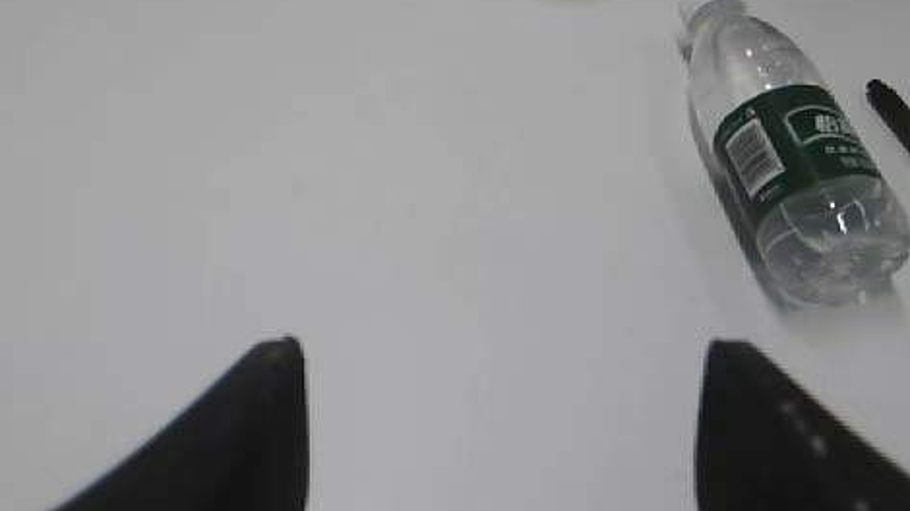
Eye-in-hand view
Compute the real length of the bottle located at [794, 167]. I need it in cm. around 16.3 cm
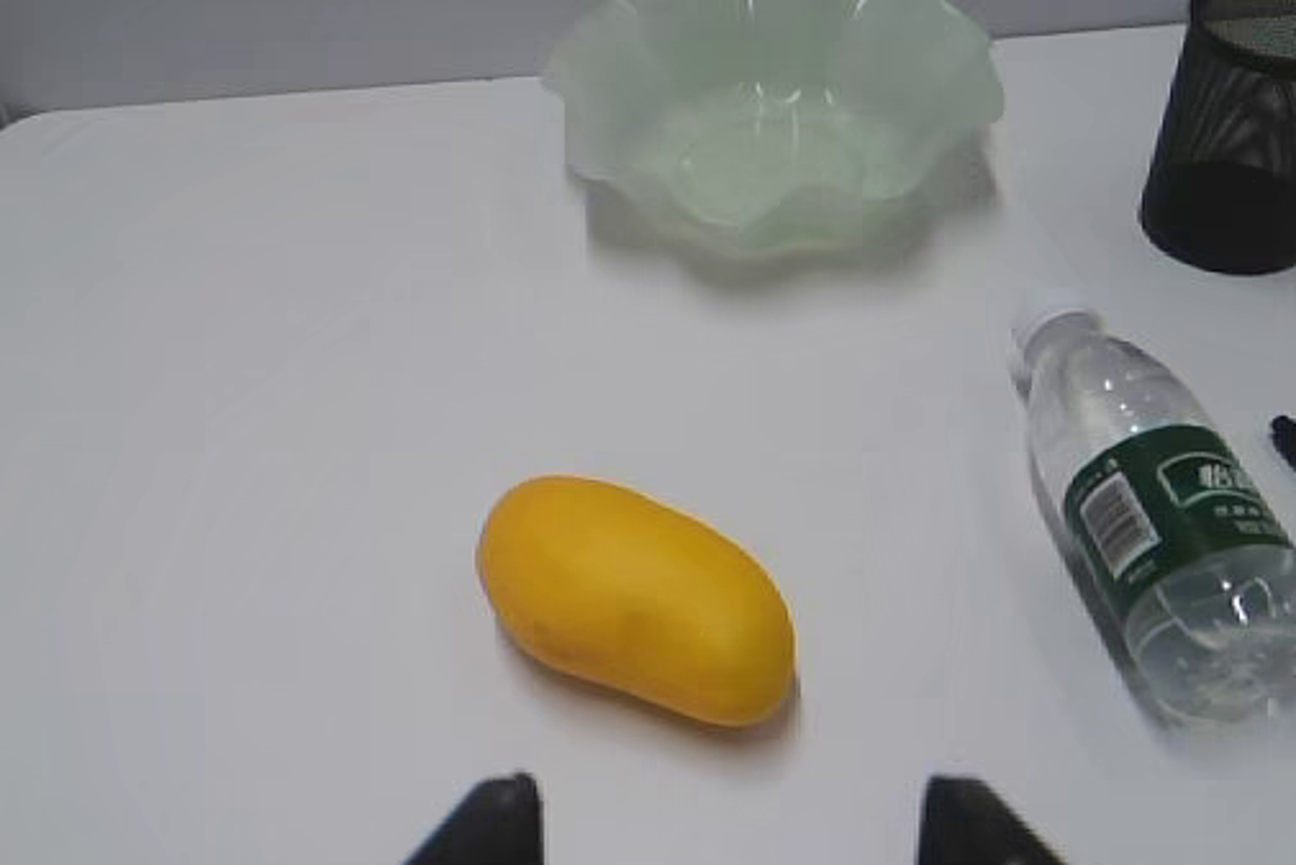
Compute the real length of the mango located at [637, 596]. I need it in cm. around 11.4 cm
